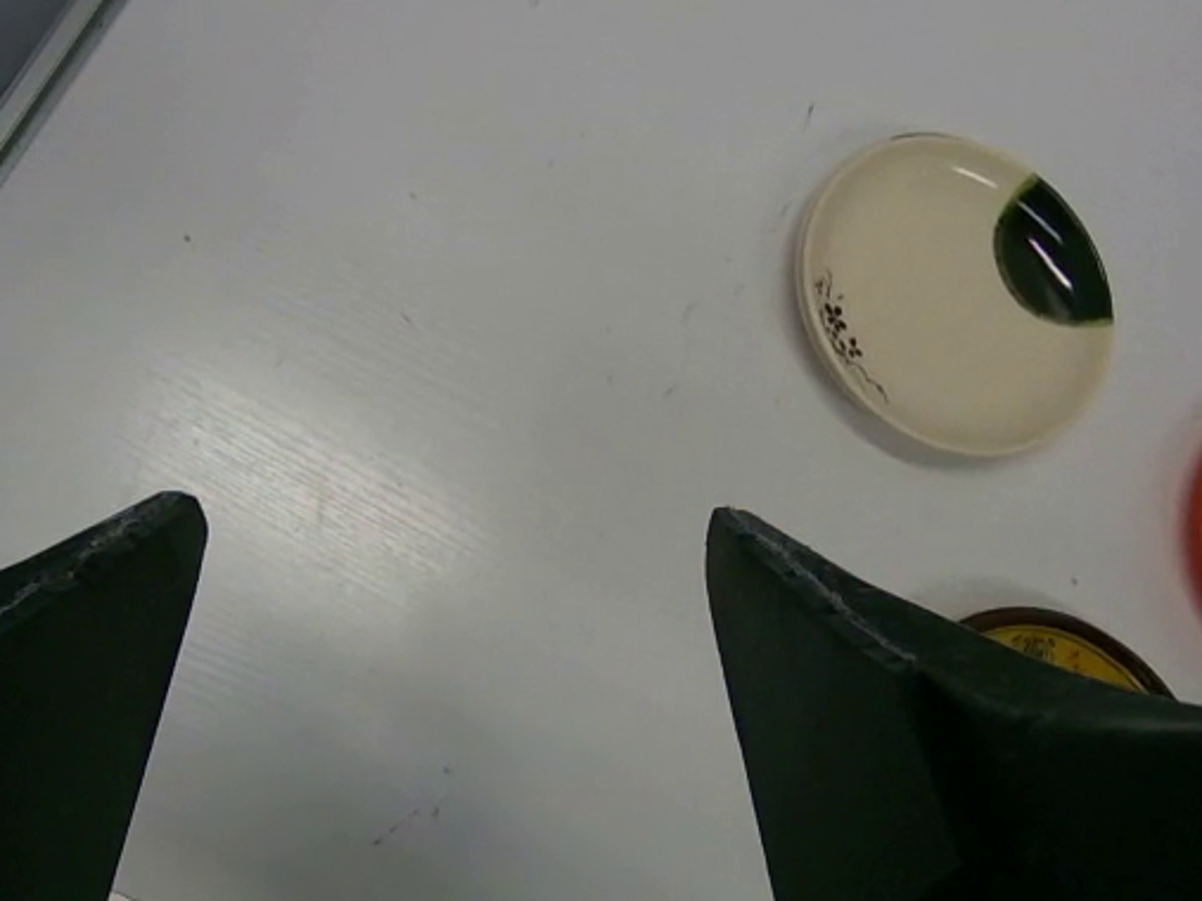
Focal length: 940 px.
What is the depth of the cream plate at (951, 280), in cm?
42.9
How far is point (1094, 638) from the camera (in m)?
0.392
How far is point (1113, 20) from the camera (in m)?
0.480
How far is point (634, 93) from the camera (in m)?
0.428
